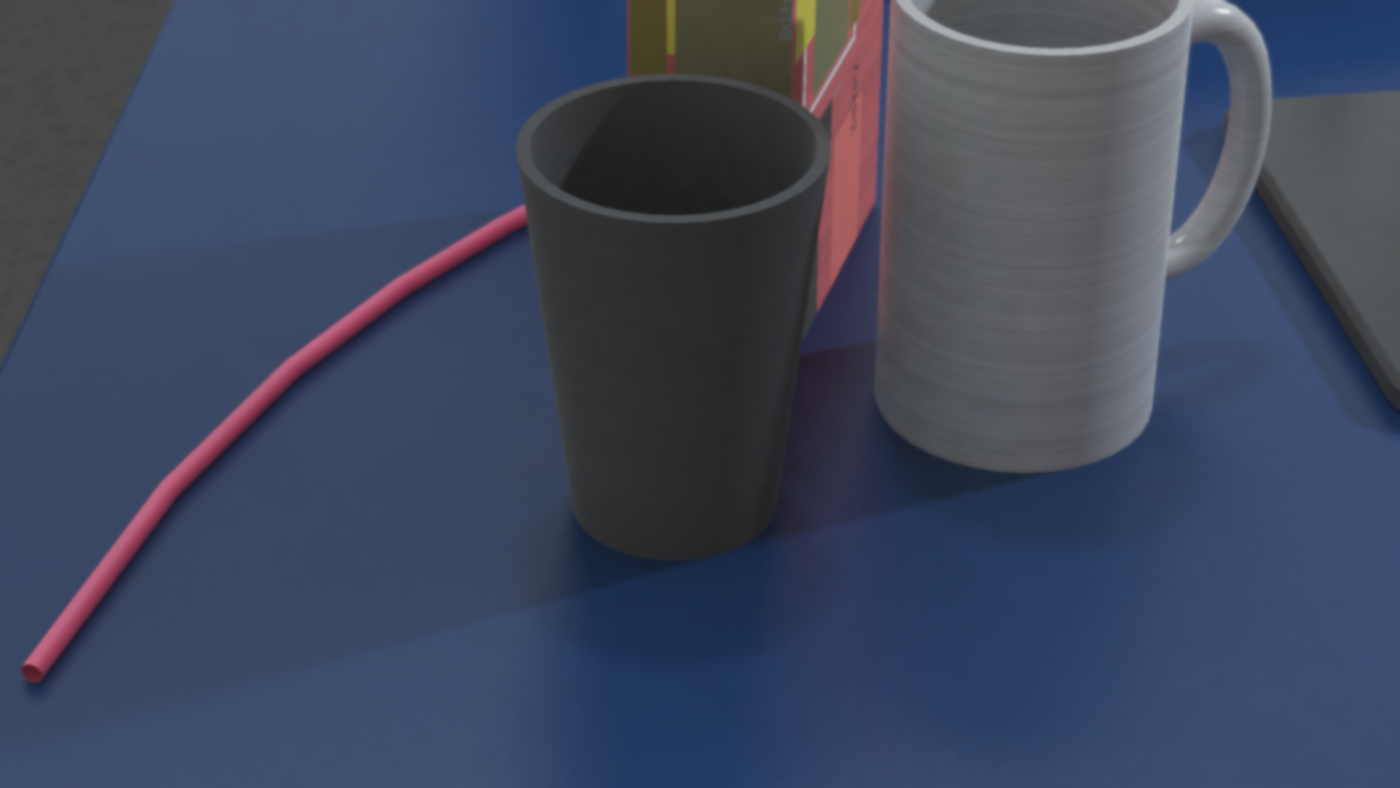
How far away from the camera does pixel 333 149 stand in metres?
0.824

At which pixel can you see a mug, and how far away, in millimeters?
[1044,216], 652 millimeters

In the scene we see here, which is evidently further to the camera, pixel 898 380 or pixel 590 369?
pixel 898 380

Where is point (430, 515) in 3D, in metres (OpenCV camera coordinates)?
(-0.062, 0.028, 0.674)

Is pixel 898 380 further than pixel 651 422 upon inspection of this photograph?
Yes

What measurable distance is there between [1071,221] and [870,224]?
0.140 m

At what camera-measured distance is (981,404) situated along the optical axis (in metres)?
0.682

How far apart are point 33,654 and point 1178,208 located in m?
0.339

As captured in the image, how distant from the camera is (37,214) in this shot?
203.1 cm

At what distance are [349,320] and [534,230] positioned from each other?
0.124 metres

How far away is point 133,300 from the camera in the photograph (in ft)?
2.475

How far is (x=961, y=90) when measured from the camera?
64.2 centimetres

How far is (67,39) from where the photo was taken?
226.2 cm

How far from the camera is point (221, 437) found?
0.693 m

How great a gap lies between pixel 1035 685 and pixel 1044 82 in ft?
0.426

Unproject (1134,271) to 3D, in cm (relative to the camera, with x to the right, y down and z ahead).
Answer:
(9.9, -2.8, 67.0)

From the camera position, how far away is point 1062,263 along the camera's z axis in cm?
65.9

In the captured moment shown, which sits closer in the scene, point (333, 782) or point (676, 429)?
point (333, 782)
